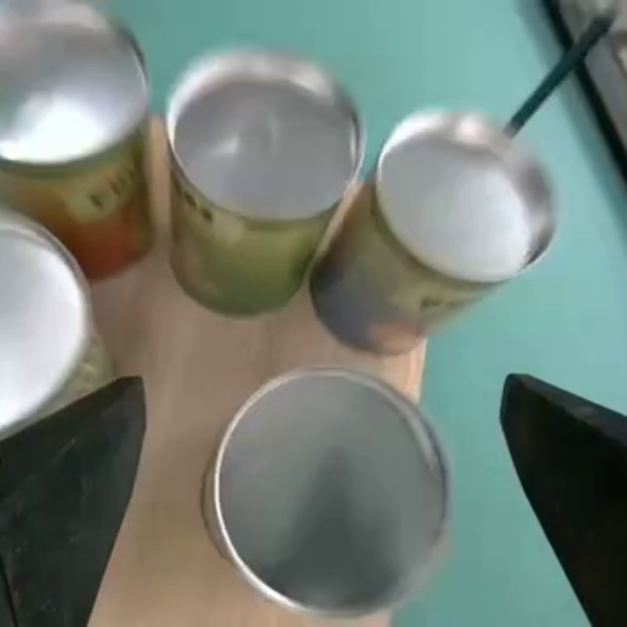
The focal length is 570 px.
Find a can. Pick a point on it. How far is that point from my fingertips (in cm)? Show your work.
Where the fingertips would meet: at (341, 408), depth ≈ 10.9 cm
Can: at (265, 136), depth ≈ 18.4 cm
Ahead = object depth − fingertip depth = 18.4 − 10.9 = 7.5 cm
Right of the fingertips ≈ -1.7 cm
Down from the fingertips ≈ -7.6 cm
Total distance = √(ahead² + right² + down²) = √(7.5² + (-1.7)² + (-7.6)²) = 10.8 cm
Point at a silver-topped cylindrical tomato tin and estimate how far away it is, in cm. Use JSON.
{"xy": [33, 60], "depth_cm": 17.7}
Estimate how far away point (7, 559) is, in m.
0.06
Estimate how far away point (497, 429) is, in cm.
31.3
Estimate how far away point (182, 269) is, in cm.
24.0
